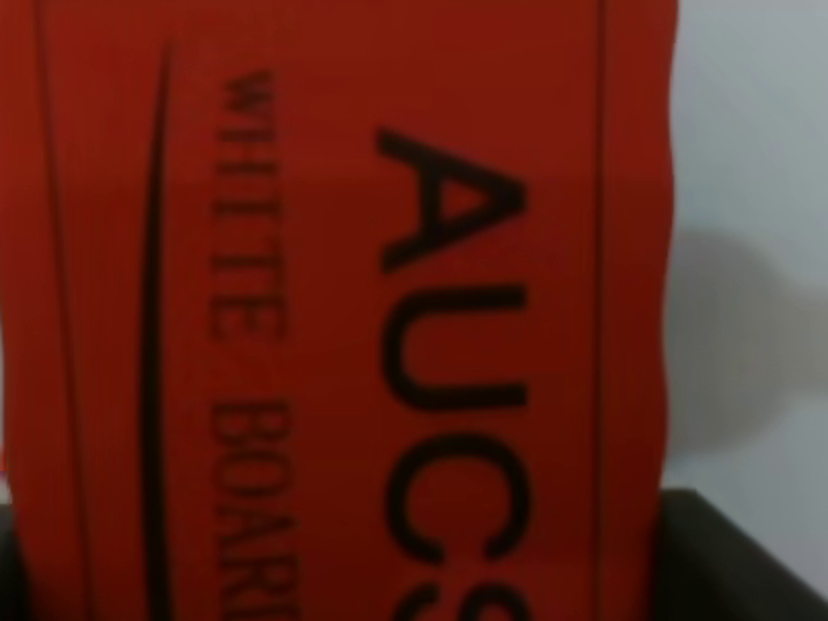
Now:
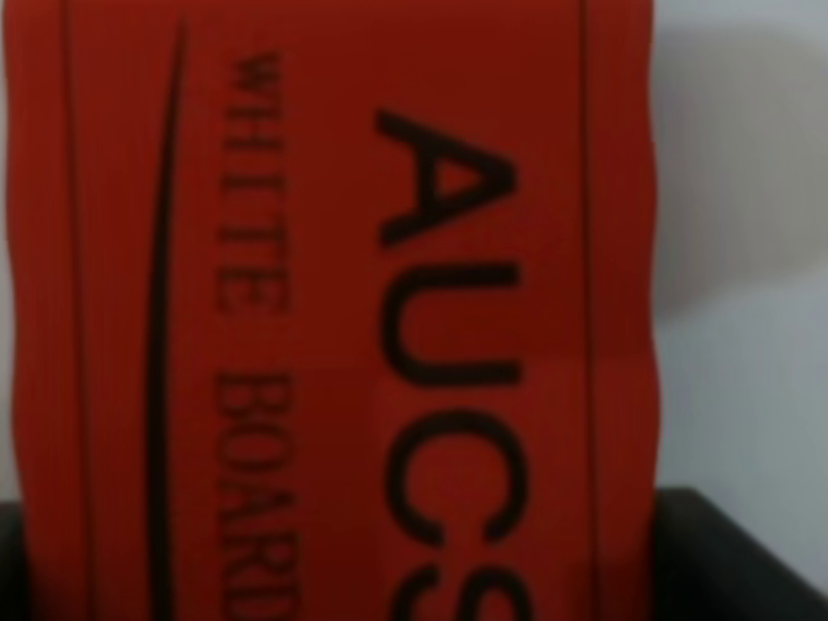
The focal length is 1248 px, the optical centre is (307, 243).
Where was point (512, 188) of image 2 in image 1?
moved
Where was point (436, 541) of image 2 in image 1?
moved
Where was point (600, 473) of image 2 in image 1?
moved
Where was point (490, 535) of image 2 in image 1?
moved
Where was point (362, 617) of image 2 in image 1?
moved
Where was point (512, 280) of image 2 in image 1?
moved
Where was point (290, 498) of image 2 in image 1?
moved
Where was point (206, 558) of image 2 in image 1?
moved
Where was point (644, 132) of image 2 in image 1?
moved
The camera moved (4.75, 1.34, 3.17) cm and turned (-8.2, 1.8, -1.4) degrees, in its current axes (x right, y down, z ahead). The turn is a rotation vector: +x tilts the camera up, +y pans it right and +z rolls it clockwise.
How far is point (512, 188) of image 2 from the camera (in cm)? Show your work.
Match in image 1: it moved, so can't triangulate
Depth ≈ 10.0 cm
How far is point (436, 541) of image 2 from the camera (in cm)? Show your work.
Match in image 1: it moved, so can't triangulate
Depth ≈ 10.1 cm
